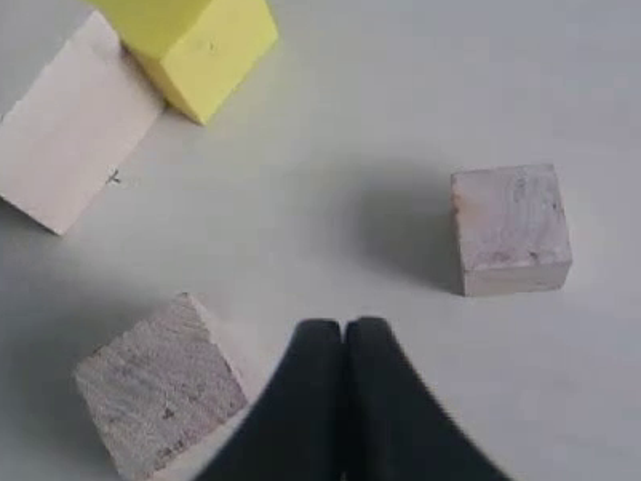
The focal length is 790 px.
Would the point at column 473, row 290 be more than 50 cm from the camera in this shot? Answer: No
What's the 3D distance the point at column 426, row 18 to the point at column 157, row 248? [centimetres] Tell me briefly. Answer: It's about 16.6 cm.
I want to know how far the point at column 553, row 248 is from the camera. [centimetres] Tell me briefly. Answer: The camera is 28.7 cm from the point at column 553, row 248.
Roughly how far is the point at column 266, row 342 from the point at column 264, row 274 in the actual scene? [centimetres] Tell me briefly. Answer: ~2.9 cm
Need depth of the point at column 426, row 18 from the camera. [centimetres] Tell me briefly. Answer: It's about 37.1 cm away.
Estimate the camera's range to the point at column 488, row 421. [centimetres] Tell me briefly. Answer: Approximately 31.0 cm.
